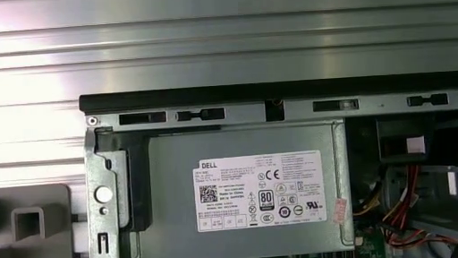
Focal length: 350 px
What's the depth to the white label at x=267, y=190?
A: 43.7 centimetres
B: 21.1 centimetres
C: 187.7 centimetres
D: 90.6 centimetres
B
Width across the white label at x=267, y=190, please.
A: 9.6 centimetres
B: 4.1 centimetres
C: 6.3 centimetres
B
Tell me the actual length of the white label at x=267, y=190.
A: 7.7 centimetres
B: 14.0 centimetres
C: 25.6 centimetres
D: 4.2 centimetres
A
